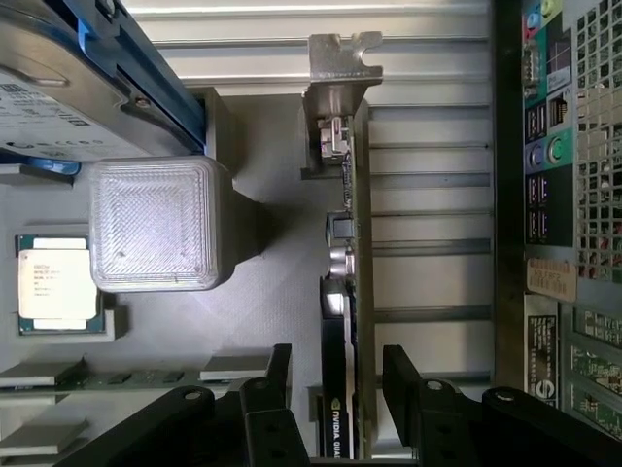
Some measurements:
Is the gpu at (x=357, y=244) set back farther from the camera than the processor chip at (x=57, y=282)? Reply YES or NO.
NO
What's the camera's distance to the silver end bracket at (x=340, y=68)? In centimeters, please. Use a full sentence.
The range from the camera to the silver end bracket at (x=340, y=68) is 9.9 centimeters.
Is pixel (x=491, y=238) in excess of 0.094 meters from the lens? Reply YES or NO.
YES
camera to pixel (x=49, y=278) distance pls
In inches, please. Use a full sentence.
The camera is separated from pixel (x=49, y=278) by 7.9 inches.
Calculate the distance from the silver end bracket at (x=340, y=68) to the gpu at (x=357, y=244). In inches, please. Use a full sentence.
The 3D distance between the silver end bracket at (x=340, y=68) and the gpu at (x=357, y=244) comes to 2.5 inches.
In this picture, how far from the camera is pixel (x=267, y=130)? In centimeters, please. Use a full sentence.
From where the picture was taken, pixel (x=267, y=130) is about 21.6 centimeters away.
